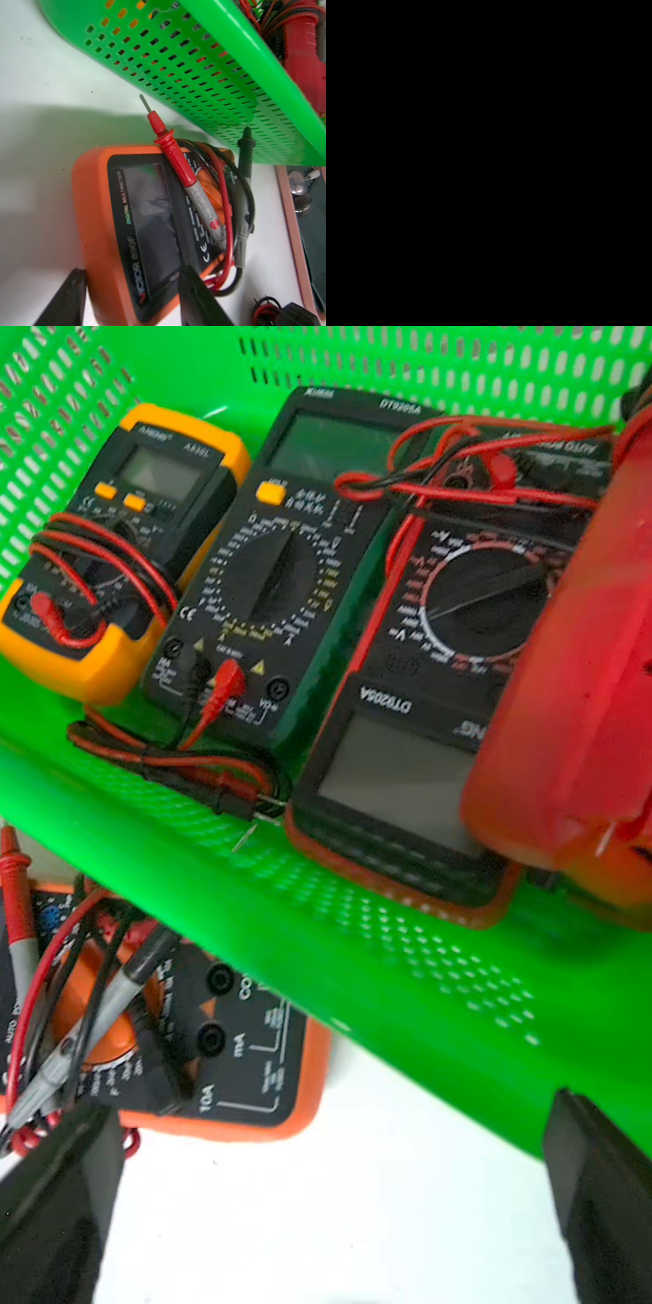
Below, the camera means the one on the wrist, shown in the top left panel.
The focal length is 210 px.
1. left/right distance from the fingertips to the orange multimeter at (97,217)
Left 0.6 inches
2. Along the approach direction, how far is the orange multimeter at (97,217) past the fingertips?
0.2 inches
